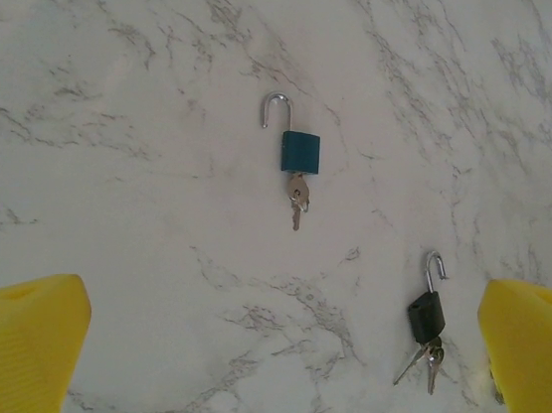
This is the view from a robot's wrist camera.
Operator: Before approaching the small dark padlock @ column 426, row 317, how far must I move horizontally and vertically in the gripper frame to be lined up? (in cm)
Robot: 10.6 cm right / 16.1 cm down
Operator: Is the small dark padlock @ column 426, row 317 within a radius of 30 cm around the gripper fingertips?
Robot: Yes
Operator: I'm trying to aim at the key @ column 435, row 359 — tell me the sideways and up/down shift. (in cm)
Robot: 11.7 cm right / 19.9 cm down
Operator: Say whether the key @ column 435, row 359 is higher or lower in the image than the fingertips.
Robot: Lower
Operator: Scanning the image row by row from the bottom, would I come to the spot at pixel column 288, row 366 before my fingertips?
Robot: Yes
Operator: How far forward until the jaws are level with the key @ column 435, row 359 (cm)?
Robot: 12.5 cm
